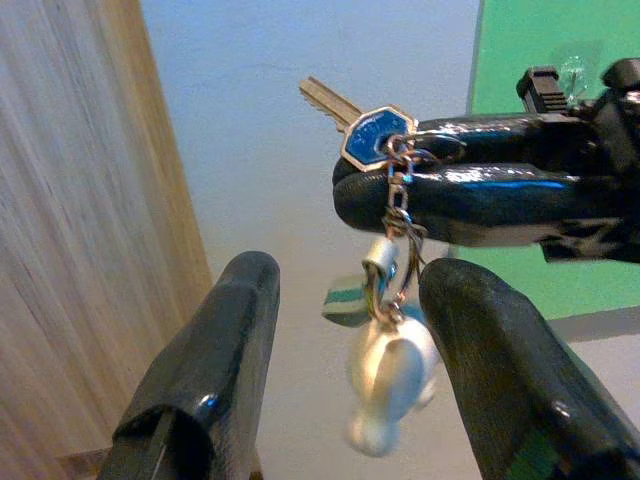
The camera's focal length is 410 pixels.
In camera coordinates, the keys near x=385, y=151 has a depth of 11.4 cm.
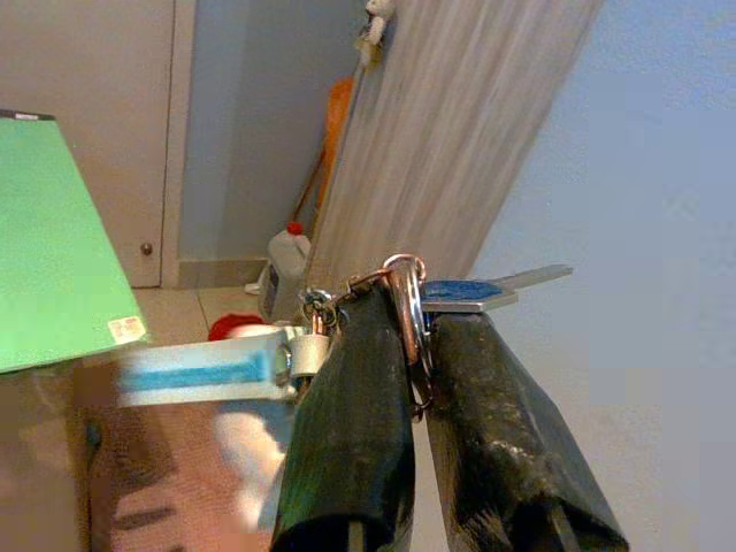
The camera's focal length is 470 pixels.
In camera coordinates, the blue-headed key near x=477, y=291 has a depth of 9.0 cm.
